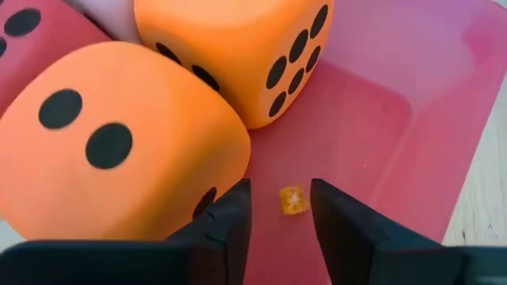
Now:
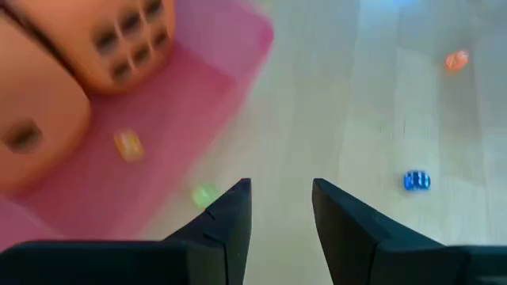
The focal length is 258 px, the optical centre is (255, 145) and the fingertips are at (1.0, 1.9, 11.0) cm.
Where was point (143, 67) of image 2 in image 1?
[293, 94]
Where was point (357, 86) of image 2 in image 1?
out of view
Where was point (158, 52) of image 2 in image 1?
[307, 75]
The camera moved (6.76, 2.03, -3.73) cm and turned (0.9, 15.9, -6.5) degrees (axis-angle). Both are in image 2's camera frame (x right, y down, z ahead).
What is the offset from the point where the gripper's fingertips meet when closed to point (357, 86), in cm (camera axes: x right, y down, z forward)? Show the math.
In image 1: out of view, so can't triangulate
Depth by eye ~ 28.4 cm
Right of the camera = (x - centre x) * depth / focal length = (357 - 255) * 28.4 / 258 = 11.2 cm
Down from the camera = (y - centre y) * depth / focal length = (86 - 145) * 28.4 / 258 = -6.5 cm
Offset = (right, down, depth) - fingertips = (11.2, -6.5, 28.4) - (1.0, 1.9, 11.0) = (10.2, -8.4, 17.4) cm
Between the fingers? no
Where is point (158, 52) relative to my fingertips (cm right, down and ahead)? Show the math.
In image 1: (307, 75)
Lens distortion: small
Corrected for the turn = (307, 75) rotated by (-0.9, -15.9, 6.5) degrees = (242, 83)
Parallax in x = 242 - 158 = 84 px
Pixels from centre = 242 - 255 = -13 px
Depth = (focal length * move right - pixels from centre * move ahead) / parallax = (258 * 6.76 - (-13) * (-3.73)) / 84 = (1744.08 - 48.49) / 84 = 1695.59 / 84 = 20.2 cm
Right of the camera = (x - centre x) * depth / focal length = (158 - 255) * 20.2 / 258 = -7.6 cm
Down from the camera = (y - centre y) * depth / focal length = (52 - 145) * 20.2 / 258 = -7.3 cm
Offset = (right, down, depth) - fingertips = (-7.6, -7.3, 20.2) - (1.0, 1.9, 11.0) = (-8.6, -9.2, 9.2) cm
Between the fingers? no
